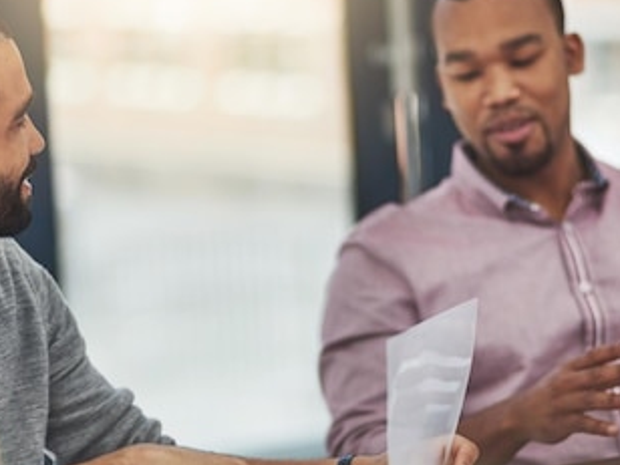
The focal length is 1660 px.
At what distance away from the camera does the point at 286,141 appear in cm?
459

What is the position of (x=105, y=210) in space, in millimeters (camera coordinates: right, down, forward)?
(-512, -55, 4154)

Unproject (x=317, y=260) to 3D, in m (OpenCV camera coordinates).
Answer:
(0.02, 0.08, 4.61)

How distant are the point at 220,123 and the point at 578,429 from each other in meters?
2.98

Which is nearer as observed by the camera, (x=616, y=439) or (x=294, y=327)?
(x=616, y=439)

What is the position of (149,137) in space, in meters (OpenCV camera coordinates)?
(-0.45, -0.27, 4.67)

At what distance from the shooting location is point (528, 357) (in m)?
2.52

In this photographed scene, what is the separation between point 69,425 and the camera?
207cm

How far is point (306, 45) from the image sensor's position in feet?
14.6

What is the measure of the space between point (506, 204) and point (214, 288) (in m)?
2.11

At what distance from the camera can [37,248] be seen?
367 cm

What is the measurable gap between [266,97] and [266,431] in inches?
37.0

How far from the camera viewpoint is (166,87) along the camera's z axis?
15.3 ft

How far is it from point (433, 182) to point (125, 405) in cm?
228

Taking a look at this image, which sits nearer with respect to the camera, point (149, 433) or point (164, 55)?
point (149, 433)

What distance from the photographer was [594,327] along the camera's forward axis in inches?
101

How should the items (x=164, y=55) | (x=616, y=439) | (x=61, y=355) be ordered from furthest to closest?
(x=164, y=55) > (x=616, y=439) > (x=61, y=355)

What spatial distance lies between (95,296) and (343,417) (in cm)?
179

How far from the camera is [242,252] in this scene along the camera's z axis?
465cm

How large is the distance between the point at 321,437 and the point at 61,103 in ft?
4.41

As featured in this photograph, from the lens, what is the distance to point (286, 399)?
181 inches

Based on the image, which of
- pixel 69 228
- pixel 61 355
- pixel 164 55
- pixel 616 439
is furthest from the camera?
pixel 164 55
